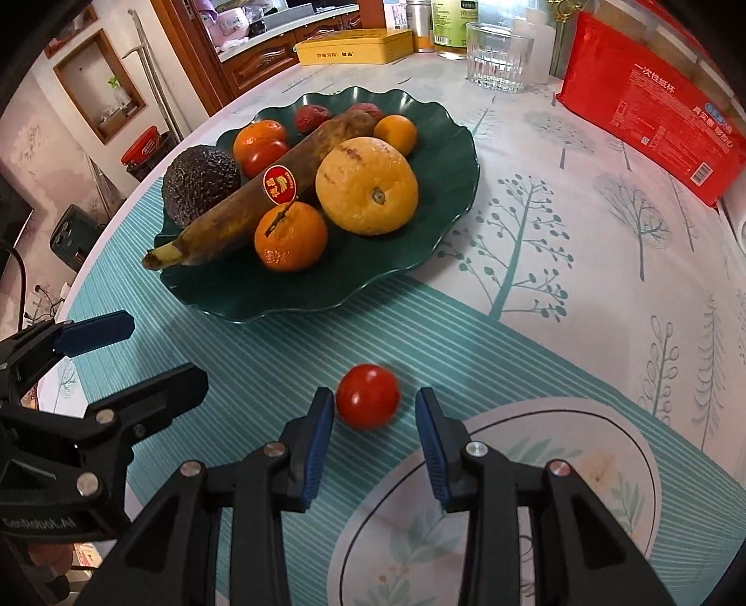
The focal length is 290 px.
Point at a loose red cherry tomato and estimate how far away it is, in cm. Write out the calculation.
Location: (367, 395)
Edge pixels: (368, 363), (368, 430)
Apparent size = 430 − 363 = 67 px
True size ≈ 2.8 cm
Depth = focal length × true size / apparent size = 290 × 2.8 / 67 = 12.1 cm
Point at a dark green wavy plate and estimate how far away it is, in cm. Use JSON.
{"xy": [442, 153], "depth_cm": 16.7}
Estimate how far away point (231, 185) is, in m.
0.16
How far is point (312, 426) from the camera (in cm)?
9.1
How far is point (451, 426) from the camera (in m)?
0.09
